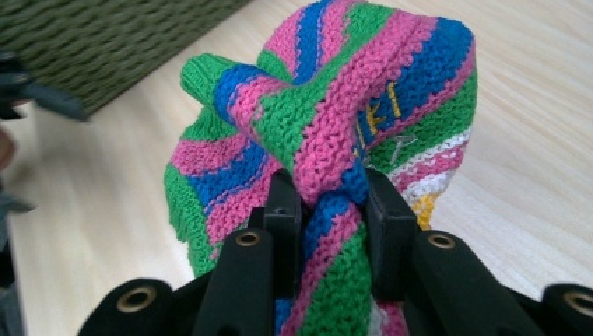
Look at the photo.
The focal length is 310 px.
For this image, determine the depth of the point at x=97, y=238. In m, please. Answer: 0.269m from the camera.
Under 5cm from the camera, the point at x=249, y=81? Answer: No.
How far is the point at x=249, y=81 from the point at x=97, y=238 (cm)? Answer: Roughly 25.9cm.
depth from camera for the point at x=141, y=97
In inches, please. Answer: About 12.9in from the camera.
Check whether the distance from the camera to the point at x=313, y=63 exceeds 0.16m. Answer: No.
